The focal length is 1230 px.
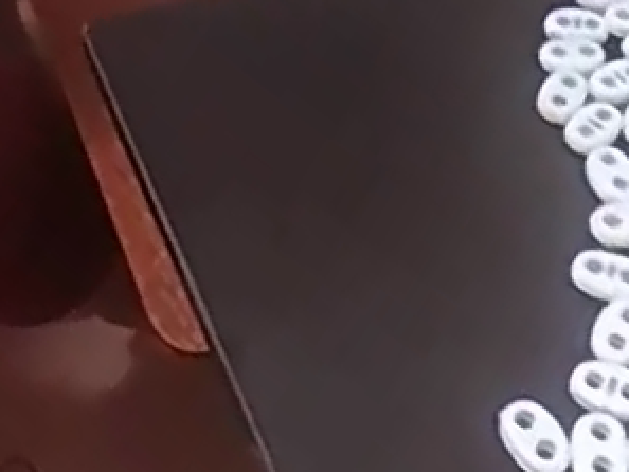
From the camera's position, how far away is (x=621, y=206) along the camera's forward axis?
38.5 centimetres

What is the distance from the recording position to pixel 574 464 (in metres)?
0.335

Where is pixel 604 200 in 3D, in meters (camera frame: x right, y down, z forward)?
(0.092, -0.011, 0.387)

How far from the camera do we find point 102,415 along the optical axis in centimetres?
131.8

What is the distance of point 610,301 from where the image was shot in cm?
36.4

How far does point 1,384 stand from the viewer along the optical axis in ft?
4.086

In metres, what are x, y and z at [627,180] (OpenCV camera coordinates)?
(0.100, -0.018, 0.391)

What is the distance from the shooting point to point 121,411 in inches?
52.03

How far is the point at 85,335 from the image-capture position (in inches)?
49.42

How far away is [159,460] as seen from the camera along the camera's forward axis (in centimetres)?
135.7

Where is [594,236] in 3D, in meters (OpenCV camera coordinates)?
(0.086, 0.000, 0.380)

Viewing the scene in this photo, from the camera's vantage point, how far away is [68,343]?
1.252 metres
